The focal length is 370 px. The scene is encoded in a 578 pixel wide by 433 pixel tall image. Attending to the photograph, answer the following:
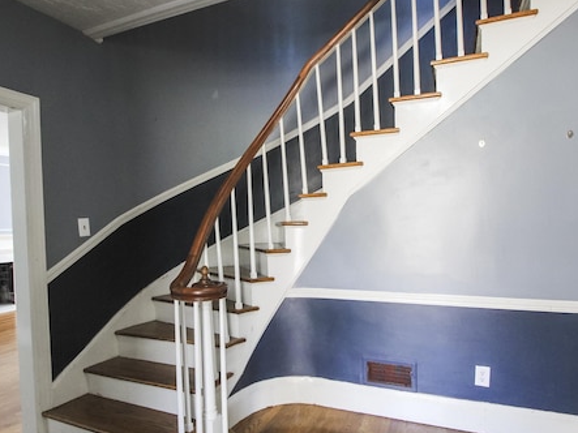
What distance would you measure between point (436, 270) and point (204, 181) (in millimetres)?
1923

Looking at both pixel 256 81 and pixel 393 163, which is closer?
pixel 393 163

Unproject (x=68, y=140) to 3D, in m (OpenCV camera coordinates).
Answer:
(-1.38, -0.47, 2.34)

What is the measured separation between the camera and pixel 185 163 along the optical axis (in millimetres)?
3035

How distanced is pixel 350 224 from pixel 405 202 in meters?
0.34

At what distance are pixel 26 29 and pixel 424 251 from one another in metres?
2.59

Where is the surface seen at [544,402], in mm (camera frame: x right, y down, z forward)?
(1316, 960, 1849)

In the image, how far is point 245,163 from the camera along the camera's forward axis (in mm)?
2111

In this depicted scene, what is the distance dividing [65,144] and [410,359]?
8.07 ft

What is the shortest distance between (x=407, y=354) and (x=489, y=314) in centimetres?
50

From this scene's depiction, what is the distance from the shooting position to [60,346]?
2204 mm

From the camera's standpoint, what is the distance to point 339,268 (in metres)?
2.26

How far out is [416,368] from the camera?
2.09 m

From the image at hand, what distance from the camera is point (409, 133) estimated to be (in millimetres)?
2071

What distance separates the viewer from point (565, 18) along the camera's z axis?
1.82 m

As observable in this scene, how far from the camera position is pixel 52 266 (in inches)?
86.4

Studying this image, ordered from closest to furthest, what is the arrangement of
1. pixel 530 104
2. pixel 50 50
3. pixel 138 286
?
pixel 530 104
pixel 50 50
pixel 138 286

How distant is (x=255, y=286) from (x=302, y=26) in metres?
2.14

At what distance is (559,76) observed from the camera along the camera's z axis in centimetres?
183

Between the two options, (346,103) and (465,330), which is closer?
(465,330)

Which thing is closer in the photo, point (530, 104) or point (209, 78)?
point (530, 104)

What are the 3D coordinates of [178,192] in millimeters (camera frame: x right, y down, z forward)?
(-892, -188, 2981)

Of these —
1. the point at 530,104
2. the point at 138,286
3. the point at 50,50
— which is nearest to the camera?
the point at 530,104
